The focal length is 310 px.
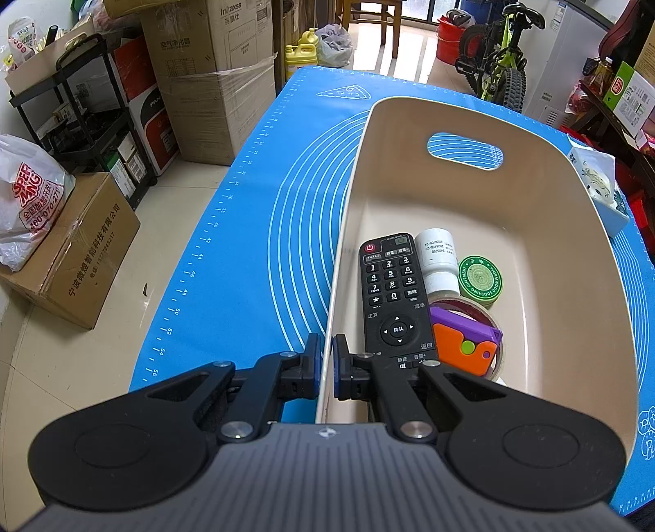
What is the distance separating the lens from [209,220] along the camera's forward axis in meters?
0.298

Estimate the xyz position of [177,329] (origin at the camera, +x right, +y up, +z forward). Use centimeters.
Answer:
(-13.2, -5.4, 23.8)

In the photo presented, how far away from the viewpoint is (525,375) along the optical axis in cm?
22.0

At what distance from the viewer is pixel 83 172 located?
681 mm

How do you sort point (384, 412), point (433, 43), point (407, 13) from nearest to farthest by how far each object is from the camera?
1. point (384, 412)
2. point (433, 43)
3. point (407, 13)

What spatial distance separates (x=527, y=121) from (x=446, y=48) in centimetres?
168.5

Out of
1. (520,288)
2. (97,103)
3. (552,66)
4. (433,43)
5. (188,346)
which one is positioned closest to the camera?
(188,346)

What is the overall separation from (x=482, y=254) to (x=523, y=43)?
62.66 inches

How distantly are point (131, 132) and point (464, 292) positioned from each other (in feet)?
3.359

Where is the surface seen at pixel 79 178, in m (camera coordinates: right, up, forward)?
(-0.757, 0.271, 0.664)

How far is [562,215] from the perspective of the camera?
0.219 m

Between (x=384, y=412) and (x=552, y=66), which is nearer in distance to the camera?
(x=384, y=412)

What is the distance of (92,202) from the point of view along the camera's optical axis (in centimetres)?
61.8

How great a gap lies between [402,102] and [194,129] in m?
0.887

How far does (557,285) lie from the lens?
0.723 ft

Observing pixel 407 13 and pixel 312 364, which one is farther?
pixel 407 13

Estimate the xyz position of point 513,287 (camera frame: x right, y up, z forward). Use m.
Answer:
(0.186, -0.020, 0.269)

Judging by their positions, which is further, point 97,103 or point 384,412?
point 97,103

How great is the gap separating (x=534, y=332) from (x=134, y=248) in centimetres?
99.9

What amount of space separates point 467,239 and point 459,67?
2.966ft

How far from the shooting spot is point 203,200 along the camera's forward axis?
0.916 metres

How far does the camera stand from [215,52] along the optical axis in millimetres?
629

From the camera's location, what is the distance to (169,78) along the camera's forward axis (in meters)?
0.702
